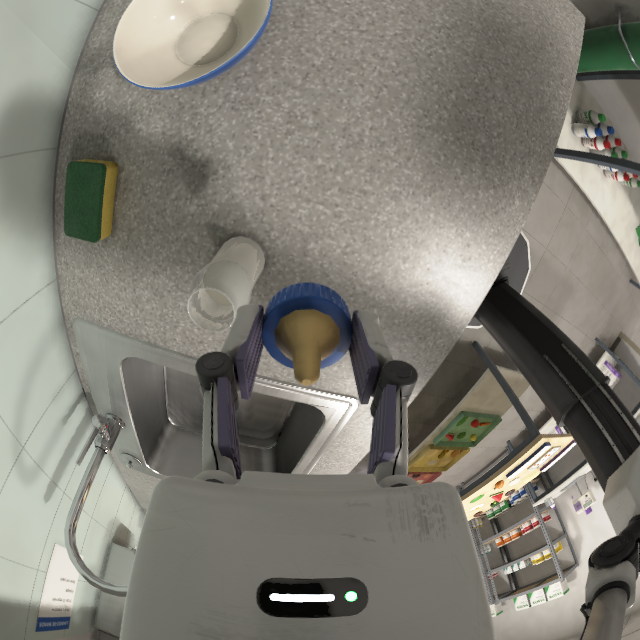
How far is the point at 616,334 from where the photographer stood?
1672 mm

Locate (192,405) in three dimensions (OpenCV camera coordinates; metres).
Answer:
(-0.352, 0.236, 0.677)

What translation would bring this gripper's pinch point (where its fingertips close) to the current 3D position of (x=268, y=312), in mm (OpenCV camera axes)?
(-19, -14, -4)

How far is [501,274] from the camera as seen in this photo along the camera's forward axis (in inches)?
40.62

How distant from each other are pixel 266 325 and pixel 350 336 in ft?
0.14

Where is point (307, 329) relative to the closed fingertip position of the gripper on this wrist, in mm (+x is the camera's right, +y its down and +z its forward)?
(1, -6, -9)

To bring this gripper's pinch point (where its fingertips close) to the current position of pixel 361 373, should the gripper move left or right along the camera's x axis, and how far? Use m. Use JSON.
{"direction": "right", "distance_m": 0.025}

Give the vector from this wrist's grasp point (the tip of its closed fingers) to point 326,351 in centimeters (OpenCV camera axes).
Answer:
(1.0, 0.4, -0.5)

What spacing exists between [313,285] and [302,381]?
0.05m

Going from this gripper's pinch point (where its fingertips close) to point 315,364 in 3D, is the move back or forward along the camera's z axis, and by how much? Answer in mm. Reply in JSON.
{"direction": "back", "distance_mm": 20}

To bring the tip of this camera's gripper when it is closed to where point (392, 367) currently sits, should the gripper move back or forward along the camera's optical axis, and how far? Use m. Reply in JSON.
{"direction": "back", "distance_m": 0.033}

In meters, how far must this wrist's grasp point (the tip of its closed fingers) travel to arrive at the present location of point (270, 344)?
0.02

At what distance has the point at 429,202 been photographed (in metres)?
0.27

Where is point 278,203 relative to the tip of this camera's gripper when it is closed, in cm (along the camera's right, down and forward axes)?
(-3.7, -13.2, 13.1)

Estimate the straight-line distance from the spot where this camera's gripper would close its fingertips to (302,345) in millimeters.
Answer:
13

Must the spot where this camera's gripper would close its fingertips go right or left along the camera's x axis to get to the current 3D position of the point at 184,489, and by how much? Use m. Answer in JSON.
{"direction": "left", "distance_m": 0.022}

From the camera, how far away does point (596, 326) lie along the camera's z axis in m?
1.58

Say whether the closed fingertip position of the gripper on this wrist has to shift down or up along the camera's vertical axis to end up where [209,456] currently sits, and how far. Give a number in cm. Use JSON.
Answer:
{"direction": "down", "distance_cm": 3.1}

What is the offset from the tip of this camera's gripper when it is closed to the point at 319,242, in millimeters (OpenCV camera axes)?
(6, -95, 156)

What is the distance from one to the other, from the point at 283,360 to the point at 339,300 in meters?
0.04
